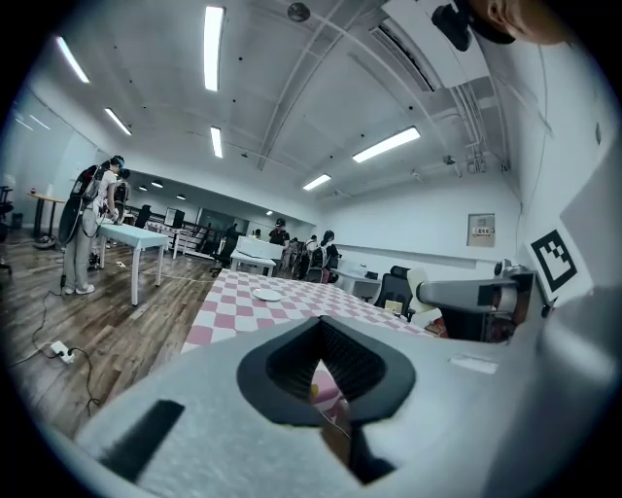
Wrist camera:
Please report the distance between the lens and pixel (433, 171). 7.7 ft
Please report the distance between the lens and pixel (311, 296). 3.0 ft
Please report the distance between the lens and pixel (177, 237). 9.6 ft
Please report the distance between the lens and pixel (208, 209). 16.2 ft
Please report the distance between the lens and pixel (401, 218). 9.8 ft
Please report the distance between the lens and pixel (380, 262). 10.9 ft
